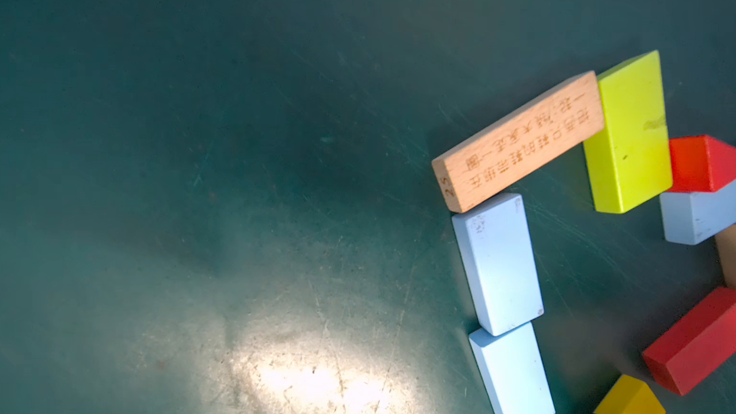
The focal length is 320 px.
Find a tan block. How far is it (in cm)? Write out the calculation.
Location: (560, 119)
Endpoints: (506, 116), (537, 168)
Span in pixels = √((537 - 506)² + (168 - 116)²) = 61 px
Actual span ≈ 2.6 cm
Depth = focal length · actual span / span in pixels = 320 · 2.6 / 61 = 13.6 cm
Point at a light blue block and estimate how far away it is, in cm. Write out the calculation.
Location: (490, 228)
Endpoints: (485, 202), (518, 326)
Span in pixels = √((518 - 485)² + (326 - 202)²) = 128 px
Actual span ≈ 6.3 cm
Depth = focal length · actual span / span in pixels = 320 · 6.3 / 128 = 15.8 cm
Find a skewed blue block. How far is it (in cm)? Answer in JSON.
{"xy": [509, 362], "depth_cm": 16.8}
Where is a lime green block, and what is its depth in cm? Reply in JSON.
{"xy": [627, 153], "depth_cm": 14.8}
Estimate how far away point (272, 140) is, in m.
0.136
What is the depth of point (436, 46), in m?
0.137
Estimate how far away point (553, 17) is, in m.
0.142
